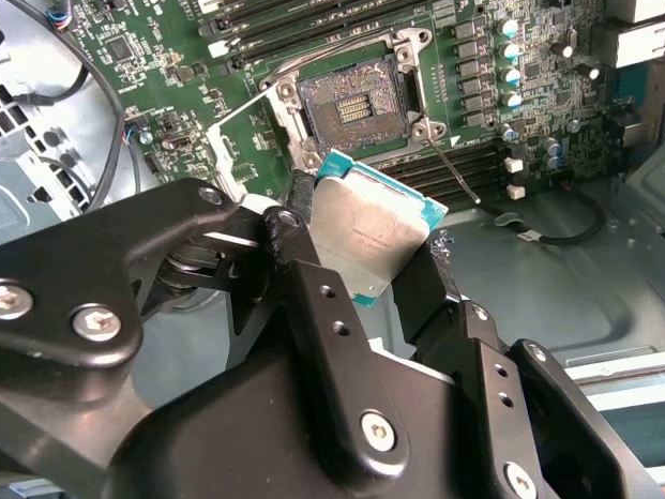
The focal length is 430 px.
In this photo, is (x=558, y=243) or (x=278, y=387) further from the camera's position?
(x=558, y=243)

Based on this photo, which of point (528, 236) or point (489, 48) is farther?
point (528, 236)

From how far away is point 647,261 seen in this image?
21.5 cm

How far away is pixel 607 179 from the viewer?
27.6 centimetres

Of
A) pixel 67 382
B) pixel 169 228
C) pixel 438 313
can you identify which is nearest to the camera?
pixel 67 382

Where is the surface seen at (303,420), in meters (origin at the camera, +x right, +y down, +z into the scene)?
(-0.005, 0.027, 0.066)

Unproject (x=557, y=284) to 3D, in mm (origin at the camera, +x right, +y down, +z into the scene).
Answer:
(122, 19, 228)

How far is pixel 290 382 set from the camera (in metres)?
0.072

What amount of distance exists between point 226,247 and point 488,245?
0.208 meters

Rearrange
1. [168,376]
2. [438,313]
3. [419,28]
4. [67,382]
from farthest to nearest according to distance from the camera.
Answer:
1. [168,376]
2. [419,28]
3. [438,313]
4. [67,382]

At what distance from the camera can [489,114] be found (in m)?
0.259

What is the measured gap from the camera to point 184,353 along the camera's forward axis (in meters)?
0.270

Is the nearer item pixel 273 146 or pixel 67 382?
pixel 67 382

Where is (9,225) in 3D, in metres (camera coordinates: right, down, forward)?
(-0.167, -0.012, 0.217)

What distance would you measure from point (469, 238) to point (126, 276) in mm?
247

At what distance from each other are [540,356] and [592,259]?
6.14 inches

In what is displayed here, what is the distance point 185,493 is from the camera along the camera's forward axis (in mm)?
50

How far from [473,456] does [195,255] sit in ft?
0.247

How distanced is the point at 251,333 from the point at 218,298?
21.6 centimetres

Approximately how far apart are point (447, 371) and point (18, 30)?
306 mm

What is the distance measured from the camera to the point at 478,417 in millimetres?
79

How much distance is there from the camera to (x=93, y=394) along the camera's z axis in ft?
0.194

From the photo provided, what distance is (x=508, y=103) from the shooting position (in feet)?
0.825
